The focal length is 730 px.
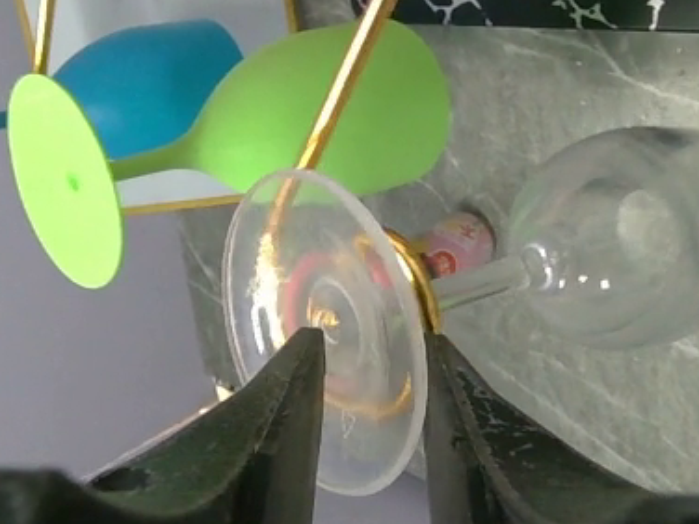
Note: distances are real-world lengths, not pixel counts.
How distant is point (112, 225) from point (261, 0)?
0.339 m

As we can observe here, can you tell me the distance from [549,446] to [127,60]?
358 millimetres

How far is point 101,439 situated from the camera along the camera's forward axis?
75.8 cm

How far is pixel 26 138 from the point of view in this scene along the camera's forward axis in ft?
0.866

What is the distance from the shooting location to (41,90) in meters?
0.241

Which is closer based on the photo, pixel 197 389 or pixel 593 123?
pixel 593 123

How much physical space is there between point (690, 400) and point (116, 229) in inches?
13.97

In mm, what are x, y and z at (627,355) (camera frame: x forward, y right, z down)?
(453, 176, 59)

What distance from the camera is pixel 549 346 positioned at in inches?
19.42

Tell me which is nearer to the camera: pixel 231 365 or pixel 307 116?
pixel 307 116

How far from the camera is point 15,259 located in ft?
2.178

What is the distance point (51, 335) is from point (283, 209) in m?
0.609

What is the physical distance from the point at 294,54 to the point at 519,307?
26.9 centimetres

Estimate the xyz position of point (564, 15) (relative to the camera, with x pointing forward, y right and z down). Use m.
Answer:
(0.390, 0.117, -0.134)

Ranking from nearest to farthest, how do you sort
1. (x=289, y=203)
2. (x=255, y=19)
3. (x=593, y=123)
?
1. (x=289, y=203)
2. (x=593, y=123)
3. (x=255, y=19)

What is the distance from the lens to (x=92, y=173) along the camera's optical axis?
241 millimetres

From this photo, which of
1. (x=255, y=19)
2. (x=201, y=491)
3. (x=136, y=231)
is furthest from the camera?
(x=136, y=231)

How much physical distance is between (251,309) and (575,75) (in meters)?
0.309

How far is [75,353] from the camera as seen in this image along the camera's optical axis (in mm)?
721

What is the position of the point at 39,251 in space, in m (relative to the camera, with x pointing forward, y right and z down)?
(0.677, -0.283, -0.009)

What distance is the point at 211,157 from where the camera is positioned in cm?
29.0

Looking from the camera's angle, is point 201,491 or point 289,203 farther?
point 289,203

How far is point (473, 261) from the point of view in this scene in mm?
474
